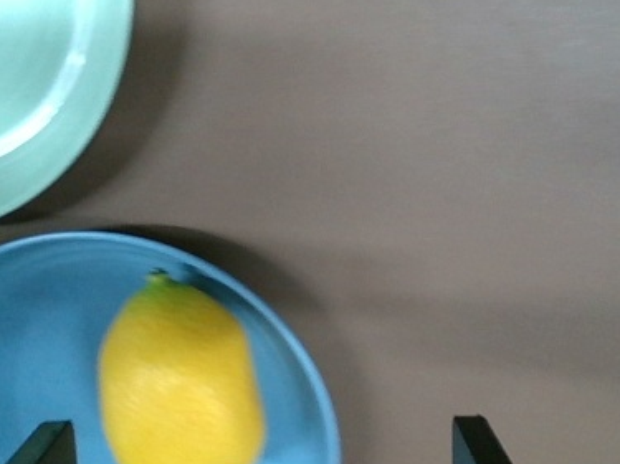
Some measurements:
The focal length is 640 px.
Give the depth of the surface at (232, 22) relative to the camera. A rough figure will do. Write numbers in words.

twenty-four centimetres

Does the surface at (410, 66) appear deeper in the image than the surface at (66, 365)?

no

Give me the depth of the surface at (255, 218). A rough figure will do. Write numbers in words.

twenty-seven centimetres

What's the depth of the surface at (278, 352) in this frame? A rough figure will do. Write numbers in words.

twenty-seven centimetres

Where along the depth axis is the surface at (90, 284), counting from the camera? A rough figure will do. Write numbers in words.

twenty-eight centimetres

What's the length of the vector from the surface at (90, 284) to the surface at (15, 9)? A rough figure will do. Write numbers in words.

twelve centimetres

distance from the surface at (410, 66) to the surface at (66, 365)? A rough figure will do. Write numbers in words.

twenty centimetres

